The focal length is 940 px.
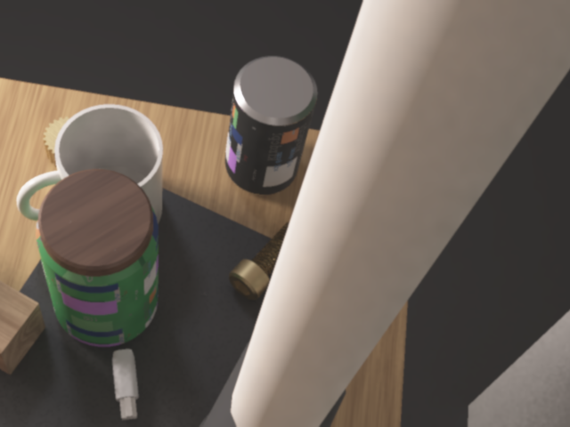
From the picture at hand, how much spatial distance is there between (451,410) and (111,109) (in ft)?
3.282

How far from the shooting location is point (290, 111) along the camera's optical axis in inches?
28.60

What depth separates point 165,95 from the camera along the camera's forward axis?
177.3cm

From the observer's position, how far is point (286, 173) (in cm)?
80.0

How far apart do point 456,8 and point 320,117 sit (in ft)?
5.239

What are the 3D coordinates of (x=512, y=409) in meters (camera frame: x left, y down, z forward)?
(-0.324, 0.279, 1.338)

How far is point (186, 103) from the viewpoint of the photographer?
1.770 metres

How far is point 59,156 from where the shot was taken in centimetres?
71.3

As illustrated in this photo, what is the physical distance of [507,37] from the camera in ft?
0.667

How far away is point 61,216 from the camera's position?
0.630 metres

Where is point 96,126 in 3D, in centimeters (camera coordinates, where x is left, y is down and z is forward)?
(15.2, -7.0, 75.8)

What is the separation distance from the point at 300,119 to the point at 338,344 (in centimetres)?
36.7

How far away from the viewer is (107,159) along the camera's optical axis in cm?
80.7

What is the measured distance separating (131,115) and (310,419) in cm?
33.8

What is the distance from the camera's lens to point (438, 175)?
25.8 centimetres

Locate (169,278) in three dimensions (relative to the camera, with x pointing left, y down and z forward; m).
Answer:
(0.096, 0.055, 0.781)

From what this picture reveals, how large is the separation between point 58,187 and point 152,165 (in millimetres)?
153
